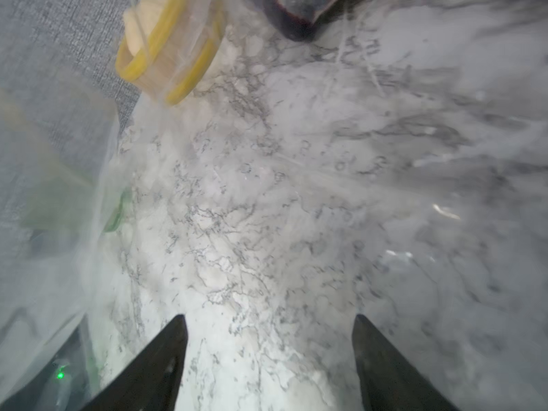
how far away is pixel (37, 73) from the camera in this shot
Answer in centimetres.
Close to 38.5 cm.
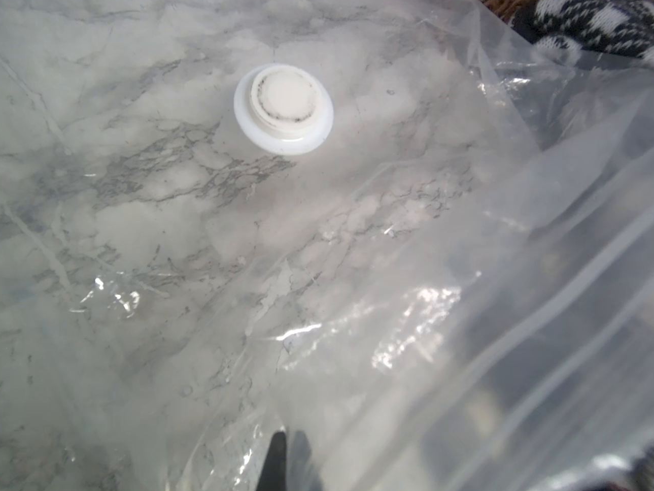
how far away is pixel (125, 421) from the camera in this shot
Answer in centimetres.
Close to 14.0 cm.
